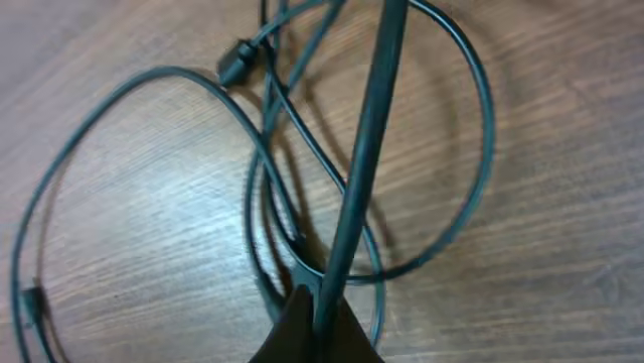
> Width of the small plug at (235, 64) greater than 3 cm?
No.
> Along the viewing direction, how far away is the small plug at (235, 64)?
5.7 in.
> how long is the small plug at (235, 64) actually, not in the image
0.9 in.
